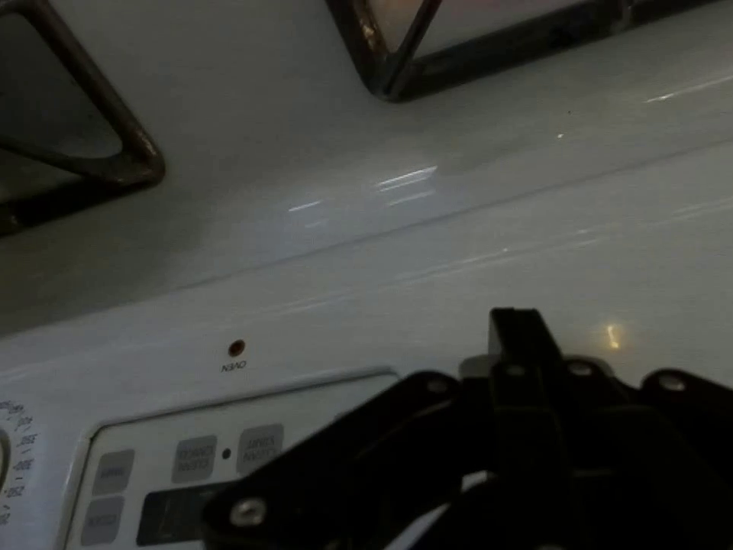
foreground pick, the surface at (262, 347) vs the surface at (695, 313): The surface at (695, 313).
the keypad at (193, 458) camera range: 22.0 centimetres.
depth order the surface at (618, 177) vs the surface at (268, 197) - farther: The surface at (268, 197).
